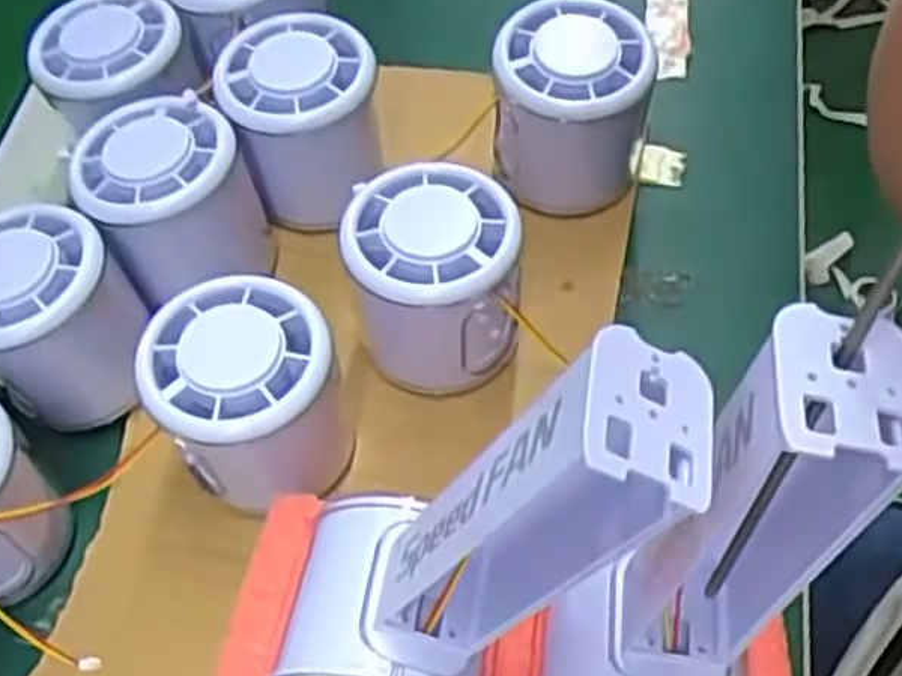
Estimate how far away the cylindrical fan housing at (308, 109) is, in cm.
38.4
